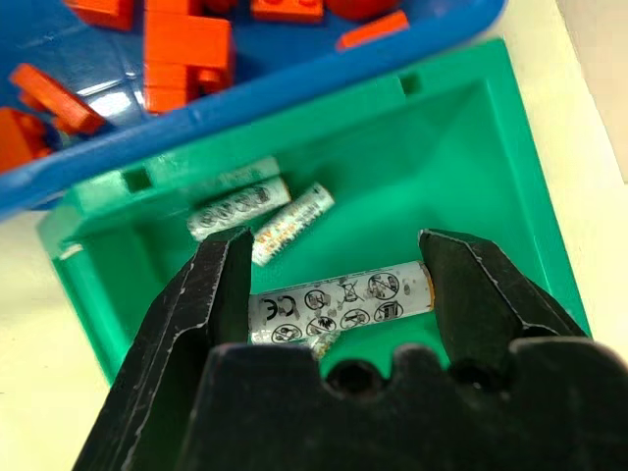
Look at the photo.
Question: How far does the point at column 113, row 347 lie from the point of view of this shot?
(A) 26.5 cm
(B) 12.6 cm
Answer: B

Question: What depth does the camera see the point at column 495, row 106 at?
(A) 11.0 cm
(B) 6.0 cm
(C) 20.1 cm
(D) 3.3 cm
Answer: A

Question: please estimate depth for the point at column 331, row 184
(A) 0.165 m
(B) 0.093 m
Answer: A

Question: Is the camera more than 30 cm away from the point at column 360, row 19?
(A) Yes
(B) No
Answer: B

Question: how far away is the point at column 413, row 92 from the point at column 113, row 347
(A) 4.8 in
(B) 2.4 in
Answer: A

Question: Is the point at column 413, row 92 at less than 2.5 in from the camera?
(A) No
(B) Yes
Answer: A

